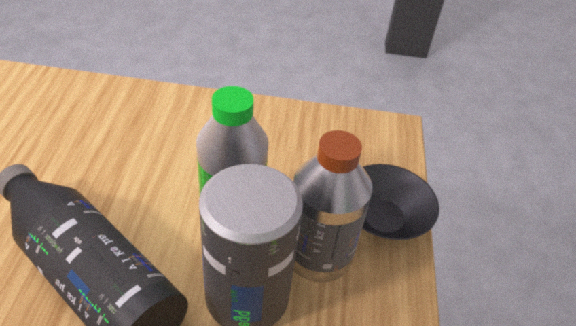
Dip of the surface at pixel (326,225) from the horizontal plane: 89°
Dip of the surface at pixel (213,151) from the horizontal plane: 62°
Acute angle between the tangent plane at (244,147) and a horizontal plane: 62°
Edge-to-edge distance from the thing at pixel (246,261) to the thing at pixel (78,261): 1.5 cm
